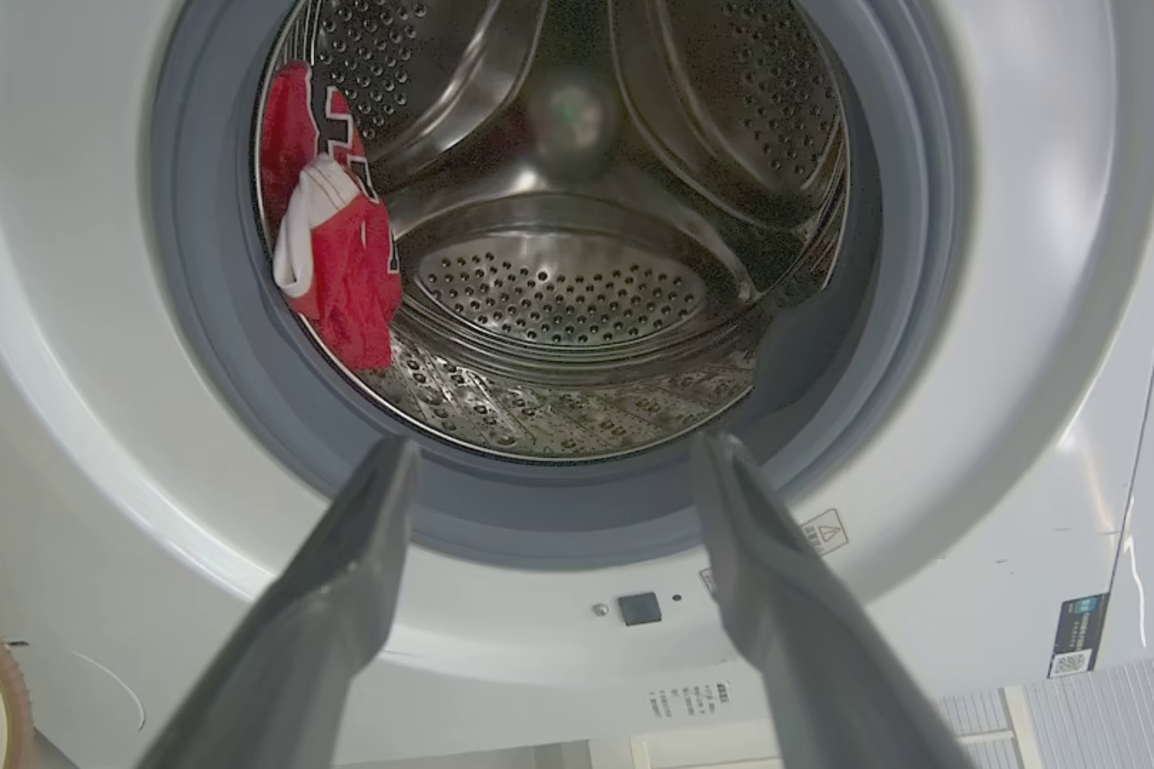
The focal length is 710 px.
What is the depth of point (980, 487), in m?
0.35
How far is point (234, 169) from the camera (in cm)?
33.0
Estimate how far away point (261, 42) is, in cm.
27.0
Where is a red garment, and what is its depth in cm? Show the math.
Position in the image: (327, 214)
Edges: (301, 64), (352, 368)
Size in pixels = √((352 - 301)² + (368 - 64)²) = 308 px
Real size ≈ 18.5 cm
Depth = focal length · real size / size in pixels = 710 · 18.5 / 308 = 42.6 cm
